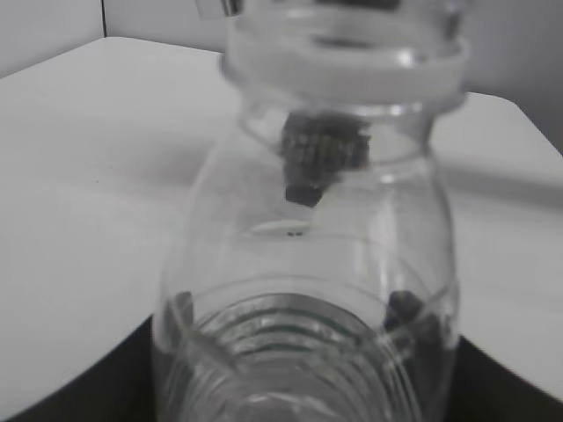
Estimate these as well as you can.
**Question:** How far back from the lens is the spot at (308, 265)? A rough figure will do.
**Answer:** Depth: 10 in.

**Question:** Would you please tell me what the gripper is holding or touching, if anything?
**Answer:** A clear, bottle-like container

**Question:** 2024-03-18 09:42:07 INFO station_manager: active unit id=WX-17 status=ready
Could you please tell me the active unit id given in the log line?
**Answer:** WX-17

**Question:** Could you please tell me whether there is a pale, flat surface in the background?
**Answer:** Yes, there is a pale, flat surface in the background.

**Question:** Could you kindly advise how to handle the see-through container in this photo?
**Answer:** Please hold it gently but securely around its sides, and avoid squeezing it too hard.

